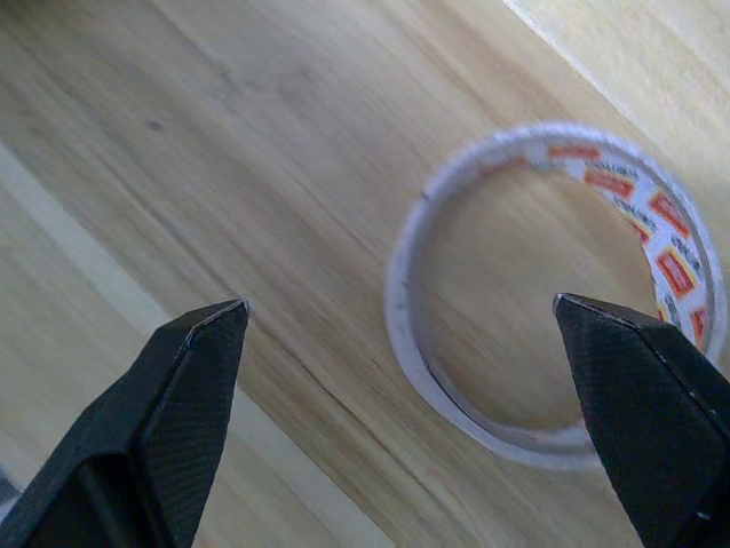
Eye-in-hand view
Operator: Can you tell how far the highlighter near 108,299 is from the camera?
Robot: Highlighter not visible
